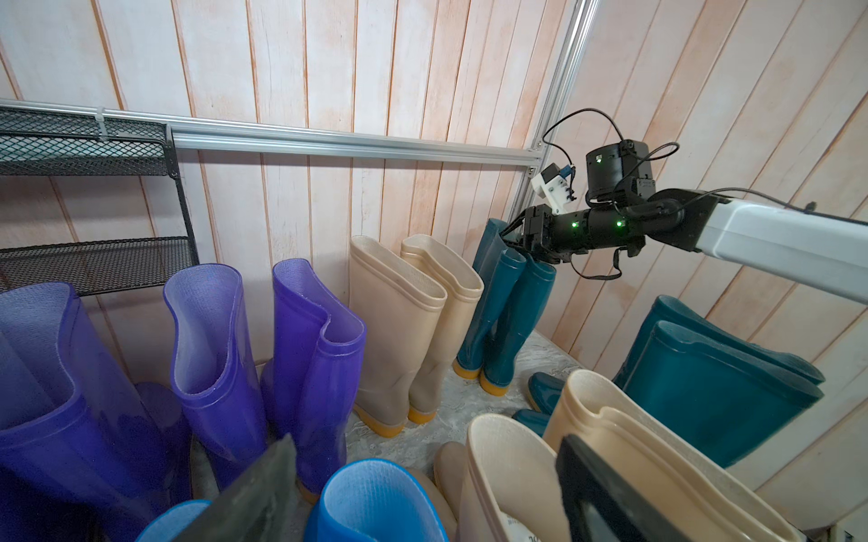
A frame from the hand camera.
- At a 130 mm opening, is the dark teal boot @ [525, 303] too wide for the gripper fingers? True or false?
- False
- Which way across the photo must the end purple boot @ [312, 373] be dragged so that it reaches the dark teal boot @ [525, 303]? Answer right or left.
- Right
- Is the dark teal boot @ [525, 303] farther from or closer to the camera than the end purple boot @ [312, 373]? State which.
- Farther
